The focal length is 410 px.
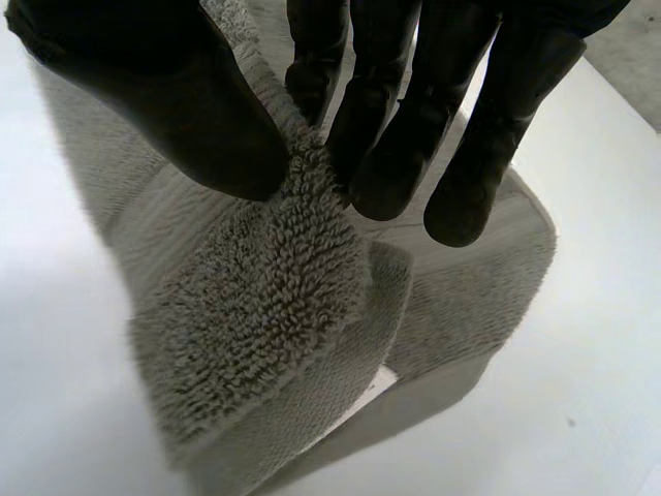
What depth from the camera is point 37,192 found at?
0.602ft

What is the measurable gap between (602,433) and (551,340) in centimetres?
5.9

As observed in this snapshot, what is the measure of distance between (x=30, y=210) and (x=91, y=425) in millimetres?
97

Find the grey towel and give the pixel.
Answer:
(259, 300)

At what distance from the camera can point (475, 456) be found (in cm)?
20.5

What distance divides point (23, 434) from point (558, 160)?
1.458 ft

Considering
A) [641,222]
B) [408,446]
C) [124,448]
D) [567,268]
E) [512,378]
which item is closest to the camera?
[124,448]

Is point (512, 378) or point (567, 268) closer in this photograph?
point (512, 378)

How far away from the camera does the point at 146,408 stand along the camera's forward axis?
163 mm

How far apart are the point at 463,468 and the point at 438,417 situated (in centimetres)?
2.6

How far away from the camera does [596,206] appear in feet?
1.242

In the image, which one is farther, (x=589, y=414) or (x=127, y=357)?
(x=589, y=414)

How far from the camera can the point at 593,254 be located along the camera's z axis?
0.336 meters

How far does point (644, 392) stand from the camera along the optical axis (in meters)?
0.278

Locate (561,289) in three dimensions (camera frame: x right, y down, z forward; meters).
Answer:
(0.172, 0.033, 0.297)

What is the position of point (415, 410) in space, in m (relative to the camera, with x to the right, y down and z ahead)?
(0.045, 0.084, 0.205)

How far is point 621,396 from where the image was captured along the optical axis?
0.267m

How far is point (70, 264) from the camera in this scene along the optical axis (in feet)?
0.576
